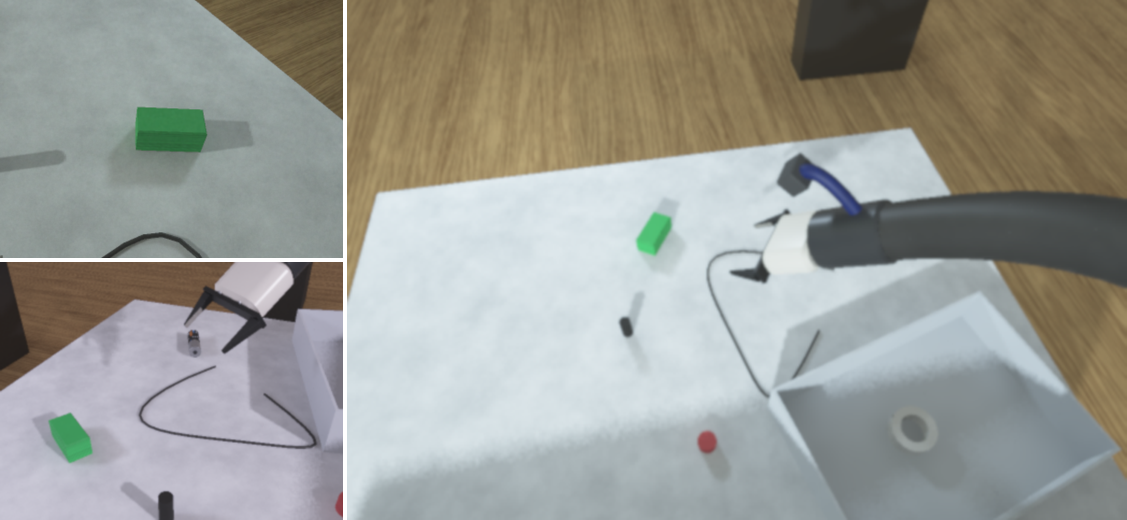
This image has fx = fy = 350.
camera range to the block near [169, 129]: 11 inches.
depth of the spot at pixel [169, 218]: 10 inches.
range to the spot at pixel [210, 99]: 14 inches.
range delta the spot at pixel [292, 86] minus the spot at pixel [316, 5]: -61 inches.
